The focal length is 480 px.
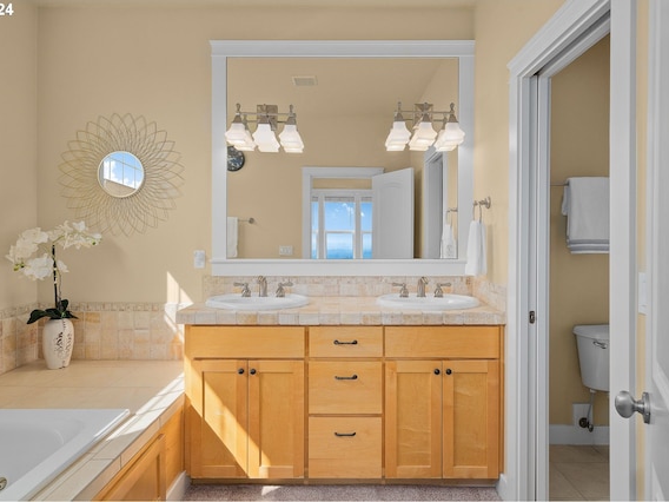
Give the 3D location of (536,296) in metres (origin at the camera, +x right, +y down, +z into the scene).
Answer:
(0.91, 0.20, 2.16)

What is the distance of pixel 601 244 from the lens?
2608 millimetres

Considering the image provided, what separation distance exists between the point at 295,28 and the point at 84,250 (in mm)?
1816

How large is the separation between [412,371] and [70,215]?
217 centimetres

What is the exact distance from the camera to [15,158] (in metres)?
2.65

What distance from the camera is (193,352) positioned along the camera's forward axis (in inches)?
90.9

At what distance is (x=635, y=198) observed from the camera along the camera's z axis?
1307 mm

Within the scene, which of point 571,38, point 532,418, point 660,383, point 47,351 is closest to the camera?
point 660,383

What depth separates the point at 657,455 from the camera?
822 millimetres

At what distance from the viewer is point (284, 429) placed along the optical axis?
2.31m

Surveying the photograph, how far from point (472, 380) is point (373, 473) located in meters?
0.66

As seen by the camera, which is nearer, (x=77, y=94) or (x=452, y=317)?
(x=452, y=317)

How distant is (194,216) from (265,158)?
1.78 feet

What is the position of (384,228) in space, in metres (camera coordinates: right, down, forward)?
(0.30, -0.14, 2.86)

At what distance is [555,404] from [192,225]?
238cm

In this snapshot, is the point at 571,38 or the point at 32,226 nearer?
the point at 571,38

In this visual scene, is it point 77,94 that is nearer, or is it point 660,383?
point 660,383

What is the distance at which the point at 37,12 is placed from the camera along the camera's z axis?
2.82 m

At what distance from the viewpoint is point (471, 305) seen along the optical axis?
2.48 m

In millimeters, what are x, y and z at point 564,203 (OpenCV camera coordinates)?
(1304, -270, 2716)

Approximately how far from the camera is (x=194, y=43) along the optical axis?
2860 millimetres

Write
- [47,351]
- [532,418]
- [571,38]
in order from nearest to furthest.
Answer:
[571,38], [532,418], [47,351]

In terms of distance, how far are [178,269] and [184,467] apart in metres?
1.10
